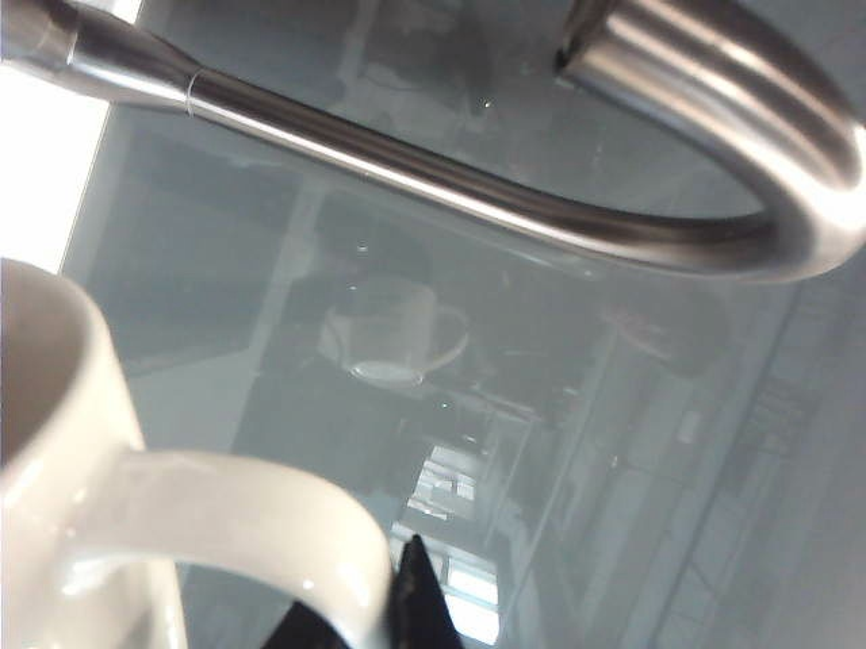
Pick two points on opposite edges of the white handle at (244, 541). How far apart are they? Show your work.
Actual span ≈ 3.9 cm
Edge pixels: (83, 510), (391, 569)
Apparent span = √((391 − 83)² + (569 − 510)²) = 314 px
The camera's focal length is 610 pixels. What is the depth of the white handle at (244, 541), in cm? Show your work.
Distance from the camera = focal length × actual span / apparent span = 610 × 3.9 / 314 = 7.6 cm
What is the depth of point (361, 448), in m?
0.369
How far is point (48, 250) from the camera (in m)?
0.362
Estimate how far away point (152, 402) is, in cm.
37.4
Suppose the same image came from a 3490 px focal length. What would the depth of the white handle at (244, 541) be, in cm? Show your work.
Distance from the camera = focal length × actual span / apparent span = 3490 × 3.9 / 314 = 43.3 cm
